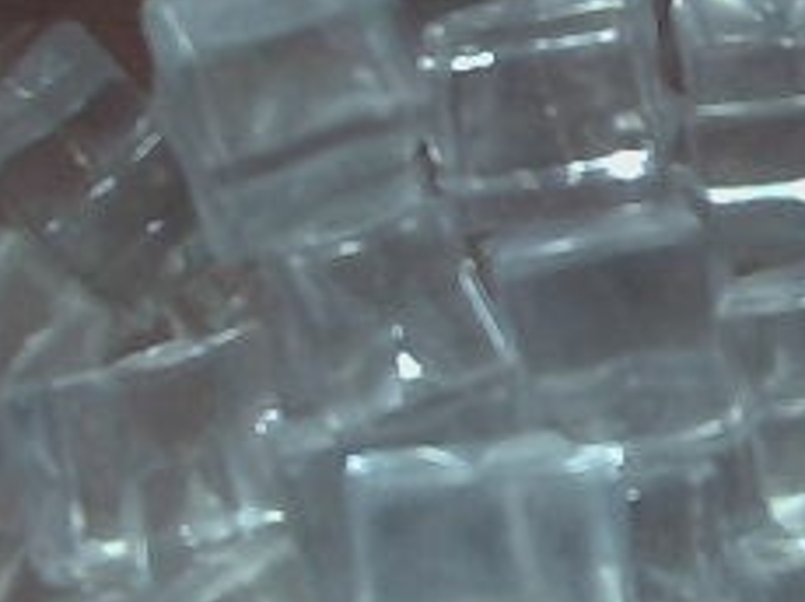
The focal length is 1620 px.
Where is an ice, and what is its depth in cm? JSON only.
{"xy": [484, 547], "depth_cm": 13.5}
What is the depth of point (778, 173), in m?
0.163
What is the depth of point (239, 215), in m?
0.149
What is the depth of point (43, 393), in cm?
16.9
